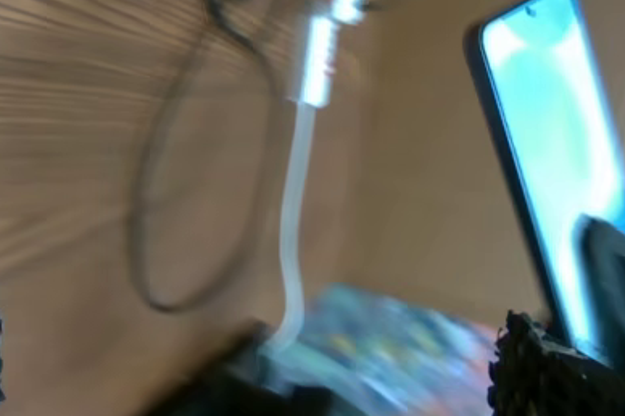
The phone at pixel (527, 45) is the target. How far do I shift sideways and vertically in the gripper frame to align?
10.8 centimeters right, then 2.2 centimeters up
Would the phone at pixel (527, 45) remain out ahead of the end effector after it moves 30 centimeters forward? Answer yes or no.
No
